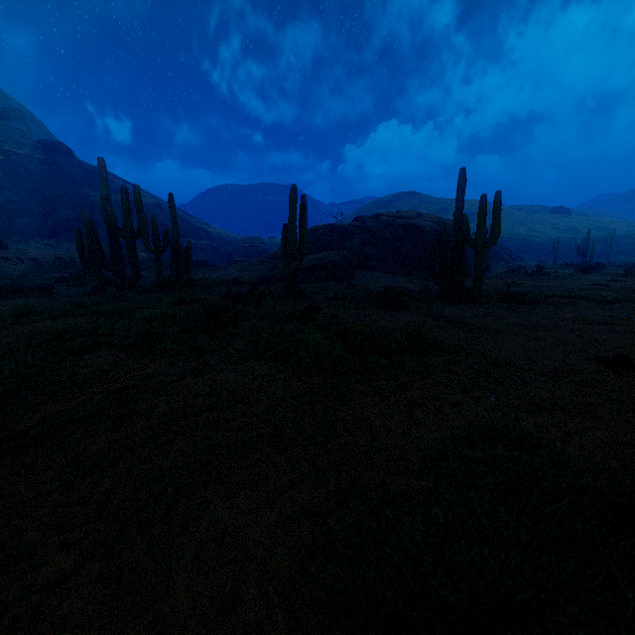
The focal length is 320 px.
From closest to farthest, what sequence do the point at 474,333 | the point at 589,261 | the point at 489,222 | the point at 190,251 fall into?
the point at 474,333
the point at 190,251
the point at 589,261
the point at 489,222

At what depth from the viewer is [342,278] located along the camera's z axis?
1708 centimetres

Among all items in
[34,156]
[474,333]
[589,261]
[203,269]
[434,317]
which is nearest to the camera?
[474,333]

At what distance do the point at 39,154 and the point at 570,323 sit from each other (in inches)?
2484

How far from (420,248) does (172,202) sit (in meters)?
14.6

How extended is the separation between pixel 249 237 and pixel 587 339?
48575 mm

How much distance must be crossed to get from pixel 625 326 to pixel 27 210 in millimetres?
49450

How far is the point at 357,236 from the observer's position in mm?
23125

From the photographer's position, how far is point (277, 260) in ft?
82.6

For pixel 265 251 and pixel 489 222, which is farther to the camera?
pixel 489 222

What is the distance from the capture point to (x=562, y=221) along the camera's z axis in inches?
2874

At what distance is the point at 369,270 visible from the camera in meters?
20.1

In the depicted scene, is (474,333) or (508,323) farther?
(508,323)

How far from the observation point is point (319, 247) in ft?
75.6

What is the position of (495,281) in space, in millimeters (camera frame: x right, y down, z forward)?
(8581, -1745, 15297)

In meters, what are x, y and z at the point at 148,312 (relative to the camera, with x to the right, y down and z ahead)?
(-4.04, -0.13, 7.58)

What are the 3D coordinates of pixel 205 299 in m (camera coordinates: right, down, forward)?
(-3.52, -0.58, 10.01)

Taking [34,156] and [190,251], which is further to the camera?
[34,156]

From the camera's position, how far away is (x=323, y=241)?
893 inches

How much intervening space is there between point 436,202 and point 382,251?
6764cm

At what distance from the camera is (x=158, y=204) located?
4844 centimetres

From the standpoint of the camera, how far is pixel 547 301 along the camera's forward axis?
9.32 m

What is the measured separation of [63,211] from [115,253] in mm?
32675
